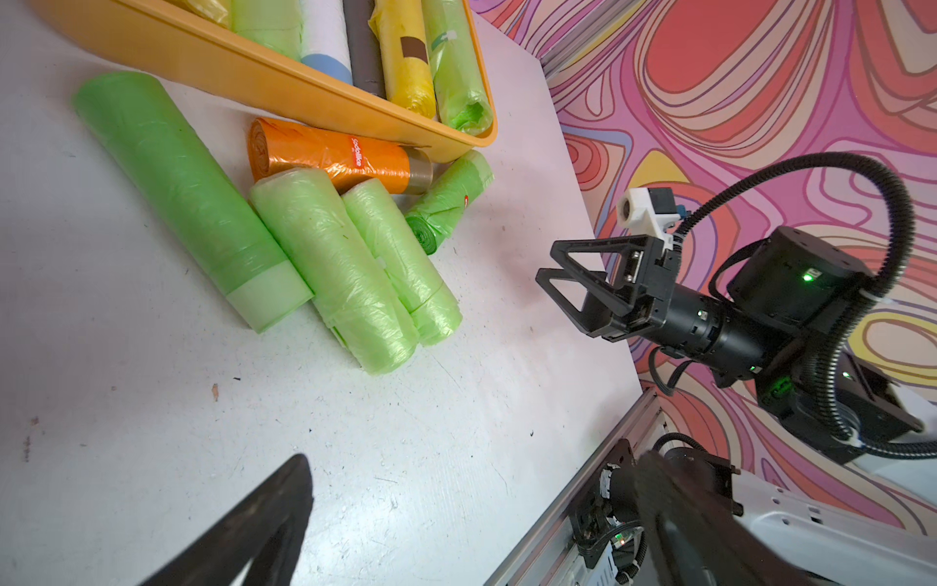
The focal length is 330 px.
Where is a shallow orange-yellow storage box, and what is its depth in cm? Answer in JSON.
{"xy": [148, 35], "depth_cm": 17.9}
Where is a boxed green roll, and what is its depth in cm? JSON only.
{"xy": [424, 294], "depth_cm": 26.9}
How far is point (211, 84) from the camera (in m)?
0.222
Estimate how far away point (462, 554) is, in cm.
28.2
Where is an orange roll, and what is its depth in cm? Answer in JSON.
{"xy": [284, 145], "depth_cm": 22.2}
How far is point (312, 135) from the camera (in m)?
0.237
